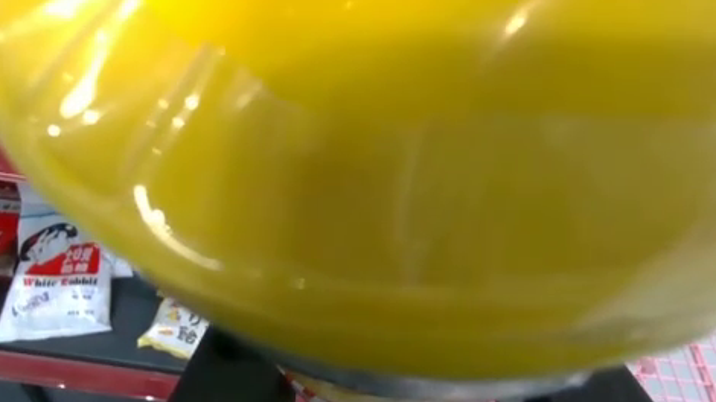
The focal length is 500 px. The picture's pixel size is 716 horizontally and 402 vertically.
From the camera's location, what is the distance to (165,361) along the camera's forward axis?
59.1 cm

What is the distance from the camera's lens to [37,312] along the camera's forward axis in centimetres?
59.2

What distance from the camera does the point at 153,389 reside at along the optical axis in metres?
0.60

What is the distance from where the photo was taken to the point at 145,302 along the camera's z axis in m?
0.64

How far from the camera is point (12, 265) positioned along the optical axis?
620mm

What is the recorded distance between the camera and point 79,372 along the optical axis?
0.59 metres

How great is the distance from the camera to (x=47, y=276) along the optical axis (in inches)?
23.87

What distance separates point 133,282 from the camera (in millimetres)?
653

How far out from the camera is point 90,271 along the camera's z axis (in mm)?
613
